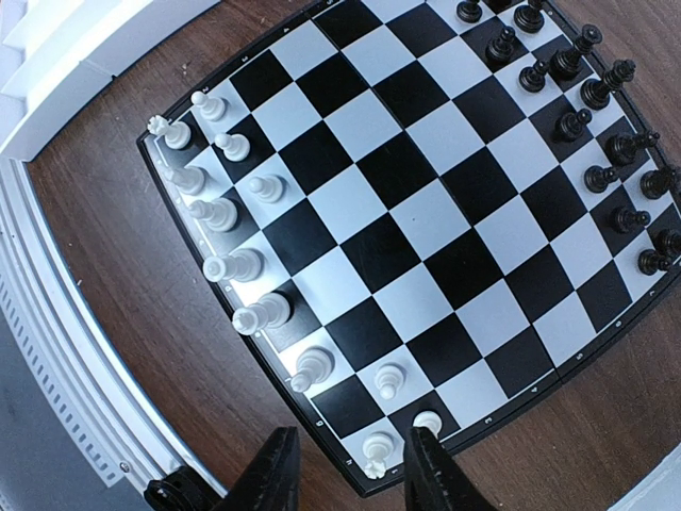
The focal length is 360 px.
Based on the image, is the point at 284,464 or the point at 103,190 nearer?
the point at 284,464

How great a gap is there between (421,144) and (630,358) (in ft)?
0.642

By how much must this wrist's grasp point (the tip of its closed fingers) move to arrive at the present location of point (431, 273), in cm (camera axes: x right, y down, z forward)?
(4.3, -4.4, 9.2)

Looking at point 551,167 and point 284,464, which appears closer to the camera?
point 284,464

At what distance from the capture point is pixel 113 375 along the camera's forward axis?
0.235 m

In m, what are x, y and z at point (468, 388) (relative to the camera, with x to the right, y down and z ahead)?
(0.068, 0.074, 0.182)

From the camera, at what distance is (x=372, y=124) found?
187 mm

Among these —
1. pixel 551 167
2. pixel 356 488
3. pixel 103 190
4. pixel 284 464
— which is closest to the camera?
pixel 284 464

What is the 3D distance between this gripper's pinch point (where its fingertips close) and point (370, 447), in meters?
0.107

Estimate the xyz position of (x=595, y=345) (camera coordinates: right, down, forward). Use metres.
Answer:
(0.145, 0.054, 0.171)

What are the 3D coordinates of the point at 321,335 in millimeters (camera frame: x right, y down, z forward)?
(-13, 45, 193)

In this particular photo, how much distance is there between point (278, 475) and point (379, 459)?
13.5 centimetres

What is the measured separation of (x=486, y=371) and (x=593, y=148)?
0.141m

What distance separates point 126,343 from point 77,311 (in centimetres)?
6.2

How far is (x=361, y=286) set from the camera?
189mm

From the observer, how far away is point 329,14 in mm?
190

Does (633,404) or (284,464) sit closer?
(284,464)

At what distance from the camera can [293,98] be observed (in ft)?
0.635

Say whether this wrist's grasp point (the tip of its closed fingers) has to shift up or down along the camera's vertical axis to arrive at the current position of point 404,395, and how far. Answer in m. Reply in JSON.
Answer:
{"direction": "down", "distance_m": 0.024}

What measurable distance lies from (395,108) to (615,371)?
0.217 metres

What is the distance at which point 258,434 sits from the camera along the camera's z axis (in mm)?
218

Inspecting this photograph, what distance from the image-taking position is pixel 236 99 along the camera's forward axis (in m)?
0.199

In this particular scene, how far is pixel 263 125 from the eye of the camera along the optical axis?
19.6cm

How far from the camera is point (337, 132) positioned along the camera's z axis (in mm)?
190

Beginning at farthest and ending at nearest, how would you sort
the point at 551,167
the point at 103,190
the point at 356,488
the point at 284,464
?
the point at 103,190 > the point at 356,488 > the point at 551,167 > the point at 284,464

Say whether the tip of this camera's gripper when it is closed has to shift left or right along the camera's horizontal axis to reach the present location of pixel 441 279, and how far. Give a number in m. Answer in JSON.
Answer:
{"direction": "right", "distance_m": 0.048}

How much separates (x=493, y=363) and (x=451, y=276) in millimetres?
54
